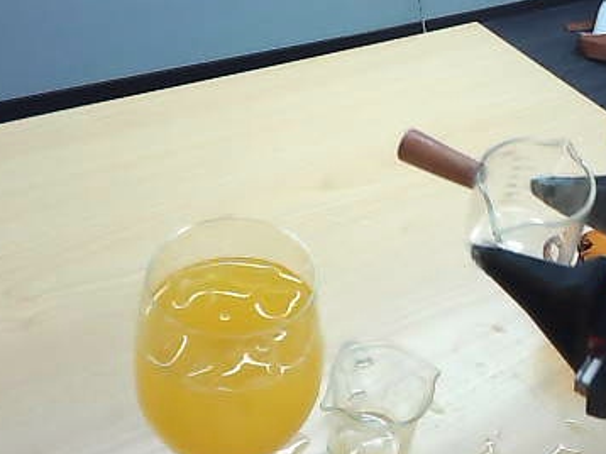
Q: For this image, determine the depth of the brown wooden peg handle at column 439, row 158. I need it in m.
A: about 0.392 m
Q: What's the distance to the spot at pixel column 209, row 334 from the camera position? I need it in m.
A: about 0.294 m
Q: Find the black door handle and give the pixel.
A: not in this picture
Q: Now find how far the spot at pixel column 11, row 104 is from the spot at pixel column 501, row 107. I need it in m.
A: about 1.550 m
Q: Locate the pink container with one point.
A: pink container not visible
